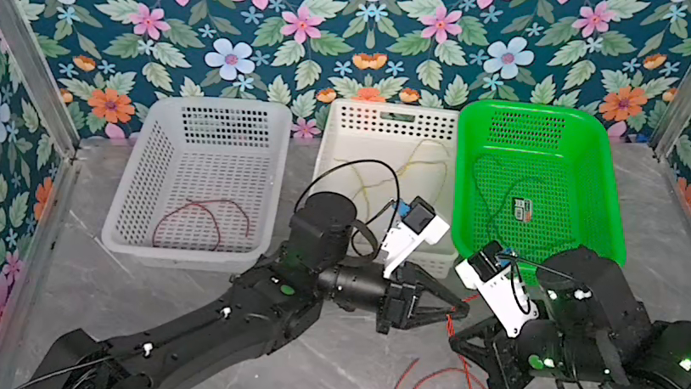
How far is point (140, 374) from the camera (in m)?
0.48
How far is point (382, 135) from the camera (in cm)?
120.8
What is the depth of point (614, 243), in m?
0.97
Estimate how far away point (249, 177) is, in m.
1.16
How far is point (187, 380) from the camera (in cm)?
52.9
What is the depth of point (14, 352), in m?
0.96
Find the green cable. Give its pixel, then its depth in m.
(491, 212), 1.105 m
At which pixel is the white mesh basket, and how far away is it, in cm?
(205, 179), 115.6 cm
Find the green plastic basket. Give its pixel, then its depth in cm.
(539, 180), 115.8 cm
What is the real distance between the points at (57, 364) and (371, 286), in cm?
33.4
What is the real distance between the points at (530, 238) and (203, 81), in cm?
65.4
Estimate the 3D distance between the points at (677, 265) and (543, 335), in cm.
58.7
